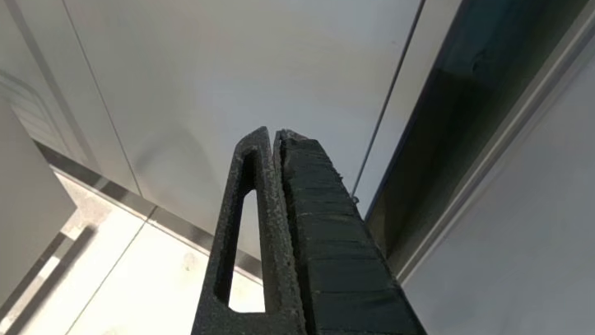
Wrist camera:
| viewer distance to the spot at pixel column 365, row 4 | 31.4 centimeters |
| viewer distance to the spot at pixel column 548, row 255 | 26.8 centimeters |
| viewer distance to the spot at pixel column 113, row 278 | 85.4 centimeters |
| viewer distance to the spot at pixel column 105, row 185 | 91.6 centimeters |
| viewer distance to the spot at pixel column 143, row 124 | 59.7 centimeters |
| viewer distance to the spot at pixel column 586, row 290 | 27.5 centimeters |
